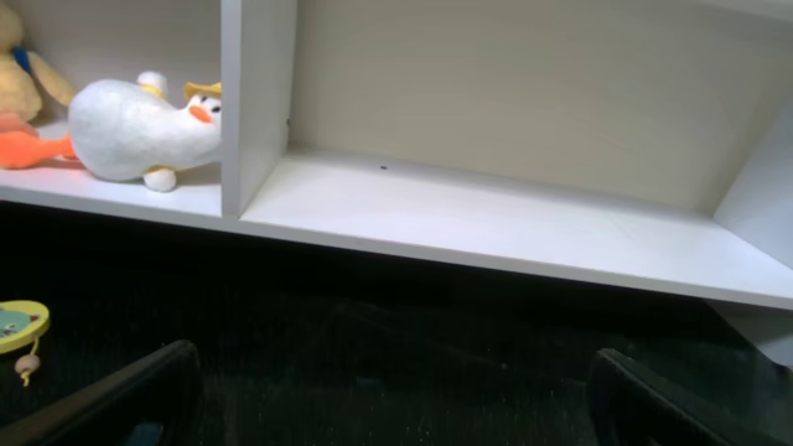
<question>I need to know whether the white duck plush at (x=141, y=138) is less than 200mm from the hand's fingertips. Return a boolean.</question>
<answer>false</answer>
